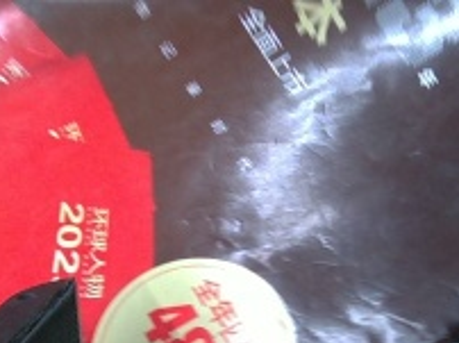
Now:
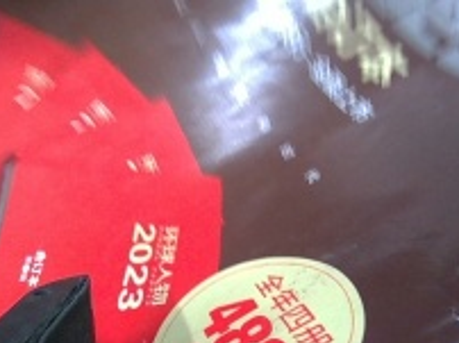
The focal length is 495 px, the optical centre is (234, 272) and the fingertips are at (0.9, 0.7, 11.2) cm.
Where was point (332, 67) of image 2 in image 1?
[266, 25]
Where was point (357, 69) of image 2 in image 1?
[293, 14]
